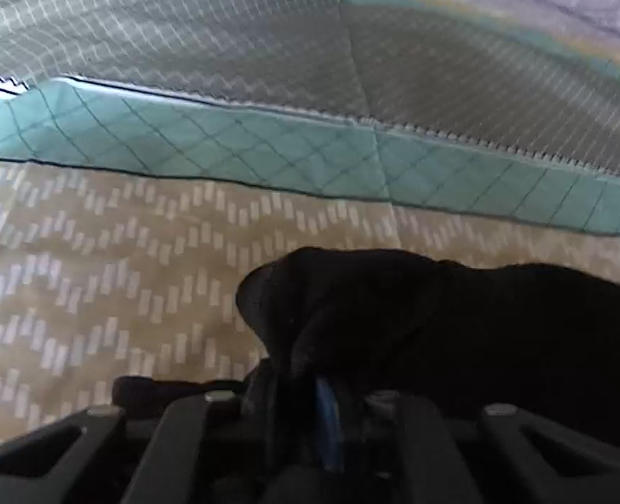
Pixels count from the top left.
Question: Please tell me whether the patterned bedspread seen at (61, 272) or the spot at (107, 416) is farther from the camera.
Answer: The patterned bedspread seen at (61, 272).

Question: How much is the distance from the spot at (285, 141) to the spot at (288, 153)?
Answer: Approximately 1.1 cm.

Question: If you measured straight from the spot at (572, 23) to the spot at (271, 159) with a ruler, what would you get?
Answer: Approximately 66.5 cm.

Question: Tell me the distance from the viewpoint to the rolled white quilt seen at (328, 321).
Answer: No rolled white quilt in view.

